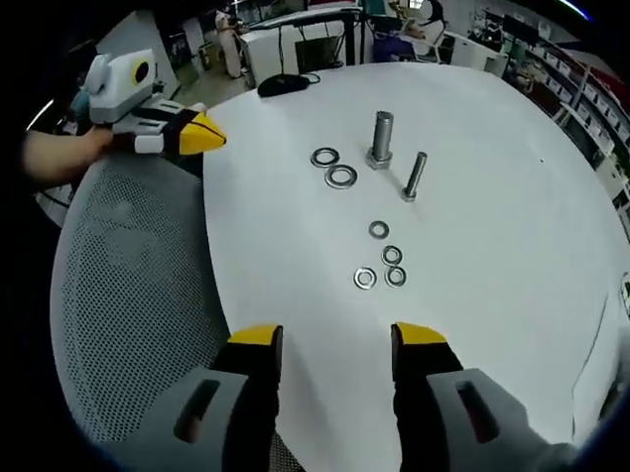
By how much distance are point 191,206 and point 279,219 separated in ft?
0.419

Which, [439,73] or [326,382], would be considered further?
[439,73]

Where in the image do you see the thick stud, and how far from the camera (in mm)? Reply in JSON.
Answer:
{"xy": [381, 139], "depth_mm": 193}

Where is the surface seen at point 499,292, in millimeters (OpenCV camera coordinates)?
(186, 59, 145)

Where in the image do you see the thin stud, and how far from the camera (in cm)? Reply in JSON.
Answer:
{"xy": [415, 176], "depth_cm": 17.3}

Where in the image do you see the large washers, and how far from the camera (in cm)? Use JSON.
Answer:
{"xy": [333, 170], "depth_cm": 23.6}

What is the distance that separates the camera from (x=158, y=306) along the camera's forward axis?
0.466ft

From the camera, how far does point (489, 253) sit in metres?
0.165

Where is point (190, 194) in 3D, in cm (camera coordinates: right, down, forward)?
(-16.9, -5.5, 24.5)

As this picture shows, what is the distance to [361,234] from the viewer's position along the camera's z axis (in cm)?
19.5

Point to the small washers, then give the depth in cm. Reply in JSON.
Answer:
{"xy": [387, 261], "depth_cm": 18.0}

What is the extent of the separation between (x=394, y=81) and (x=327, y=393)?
1.817 ft

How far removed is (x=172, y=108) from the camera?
6.50 inches

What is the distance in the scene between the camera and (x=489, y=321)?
13.5cm

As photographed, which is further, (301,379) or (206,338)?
(206,338)

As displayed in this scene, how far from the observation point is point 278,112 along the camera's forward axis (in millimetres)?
321

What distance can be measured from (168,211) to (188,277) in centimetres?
8.1

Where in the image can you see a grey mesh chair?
[126, 275]

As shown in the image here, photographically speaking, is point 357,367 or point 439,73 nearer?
point 357,367

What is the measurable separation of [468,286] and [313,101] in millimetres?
373

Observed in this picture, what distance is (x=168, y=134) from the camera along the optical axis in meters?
0.148

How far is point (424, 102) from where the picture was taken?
0.995 feet
